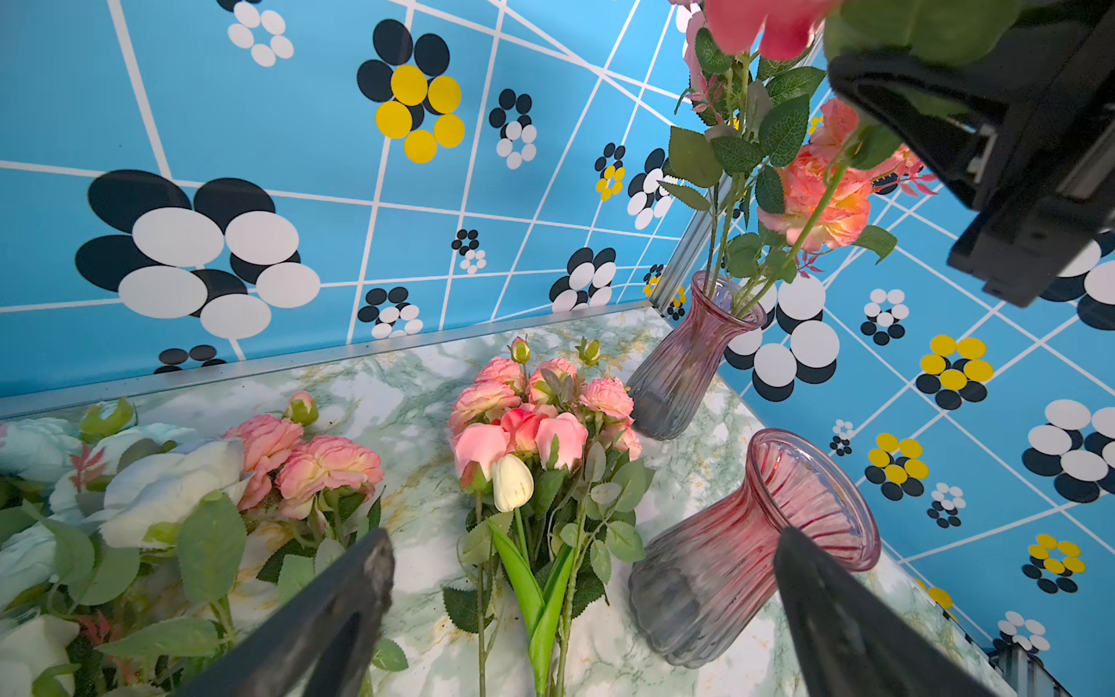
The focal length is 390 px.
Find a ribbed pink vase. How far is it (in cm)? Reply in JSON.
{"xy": [702, 582], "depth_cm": 32.6}
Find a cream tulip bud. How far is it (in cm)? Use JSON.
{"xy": [513, 482], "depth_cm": 35.3}
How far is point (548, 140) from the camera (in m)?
0.508
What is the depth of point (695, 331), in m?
0.482
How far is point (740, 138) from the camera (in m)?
0.300
